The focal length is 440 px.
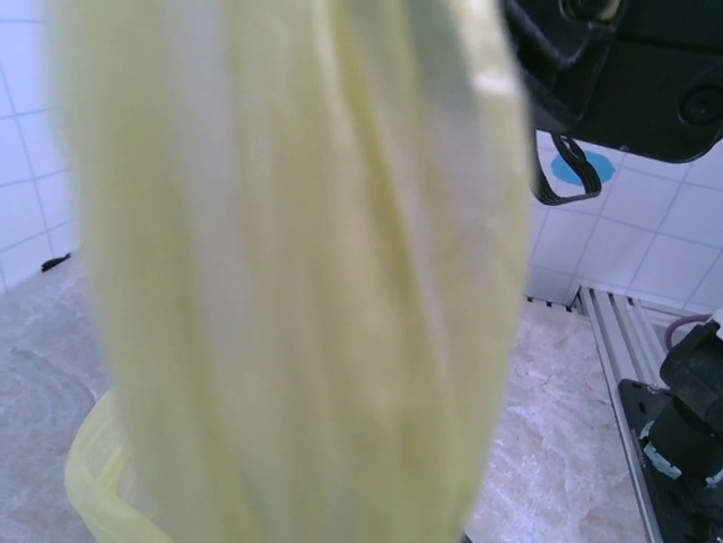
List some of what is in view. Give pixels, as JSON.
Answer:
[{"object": "film", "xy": [294, 282]}]

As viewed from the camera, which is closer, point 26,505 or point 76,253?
point 26,505

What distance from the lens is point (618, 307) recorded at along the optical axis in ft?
2.184

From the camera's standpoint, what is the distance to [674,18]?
84 mm

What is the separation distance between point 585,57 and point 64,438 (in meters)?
0.464

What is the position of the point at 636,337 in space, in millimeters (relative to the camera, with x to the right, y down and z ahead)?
(380, 88, 604)

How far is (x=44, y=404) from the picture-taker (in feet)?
1.343

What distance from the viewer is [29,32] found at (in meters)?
0.516

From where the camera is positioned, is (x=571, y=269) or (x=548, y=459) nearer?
(x=548, y=459)

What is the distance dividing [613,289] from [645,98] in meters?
0.699

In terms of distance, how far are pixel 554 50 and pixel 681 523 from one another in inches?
18.08

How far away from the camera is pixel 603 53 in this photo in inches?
3.31

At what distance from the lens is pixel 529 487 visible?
1.300ft

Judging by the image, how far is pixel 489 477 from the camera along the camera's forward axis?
0.400 m

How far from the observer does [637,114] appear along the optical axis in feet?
0.297

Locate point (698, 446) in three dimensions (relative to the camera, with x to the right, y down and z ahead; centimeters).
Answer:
(30.2, 15.3, 39.0)

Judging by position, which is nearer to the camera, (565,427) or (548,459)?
(548,459)

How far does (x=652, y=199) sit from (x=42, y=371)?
78.0 centimetres
